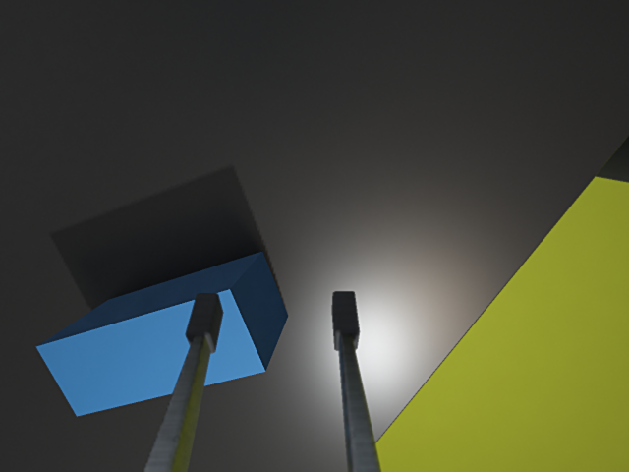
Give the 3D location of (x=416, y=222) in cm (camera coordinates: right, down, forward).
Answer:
(7.9, -1.0, 28.2)

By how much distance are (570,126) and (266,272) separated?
0.809ft

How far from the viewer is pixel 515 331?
3.850 feet

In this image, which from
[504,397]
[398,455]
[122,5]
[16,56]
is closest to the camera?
[122,5]

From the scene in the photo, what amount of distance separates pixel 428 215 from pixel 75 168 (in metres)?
0.30

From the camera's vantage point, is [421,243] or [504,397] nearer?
[421,243]

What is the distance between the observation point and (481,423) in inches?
50.43

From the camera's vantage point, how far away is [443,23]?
0.24 meters

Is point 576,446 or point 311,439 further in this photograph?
point 576,446

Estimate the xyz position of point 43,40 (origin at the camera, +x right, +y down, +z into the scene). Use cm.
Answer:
(-21.1, -15.2, 28.1)

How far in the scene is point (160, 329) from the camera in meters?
0.24

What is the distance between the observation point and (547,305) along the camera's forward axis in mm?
1136

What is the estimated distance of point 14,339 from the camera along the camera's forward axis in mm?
365

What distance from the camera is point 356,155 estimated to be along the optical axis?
274 mm

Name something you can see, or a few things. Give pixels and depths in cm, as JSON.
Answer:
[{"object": "block", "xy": [154, 343], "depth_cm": 24.9}]

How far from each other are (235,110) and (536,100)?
0.21m

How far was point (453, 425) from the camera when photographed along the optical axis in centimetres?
129.8

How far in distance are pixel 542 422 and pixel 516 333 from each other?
0.36 metres
